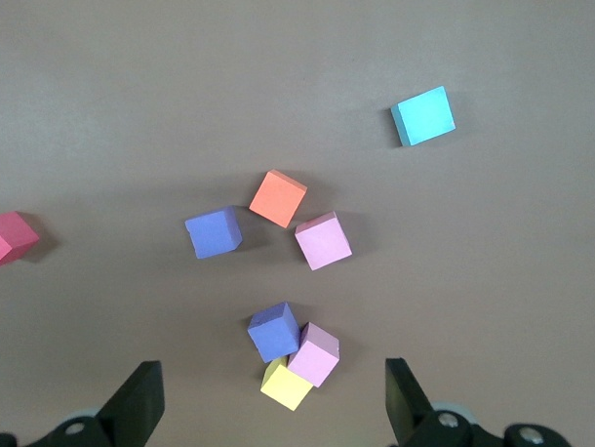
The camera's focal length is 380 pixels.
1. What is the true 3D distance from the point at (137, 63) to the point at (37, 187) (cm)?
Roughly 26.0 cm
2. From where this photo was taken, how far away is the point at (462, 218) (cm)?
Roughly 57.1 cm
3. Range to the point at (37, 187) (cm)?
Roughly 60.7 cm
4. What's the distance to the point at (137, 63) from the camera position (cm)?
Roughly 55.7 cm
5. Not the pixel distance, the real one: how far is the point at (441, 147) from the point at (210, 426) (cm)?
Roughly 62.1 cm
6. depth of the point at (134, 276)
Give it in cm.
Roughly 62.8 cm
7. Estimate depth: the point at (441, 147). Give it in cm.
Roughly 55.2 cm
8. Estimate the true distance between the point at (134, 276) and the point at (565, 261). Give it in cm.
Roughly 68.9 cm
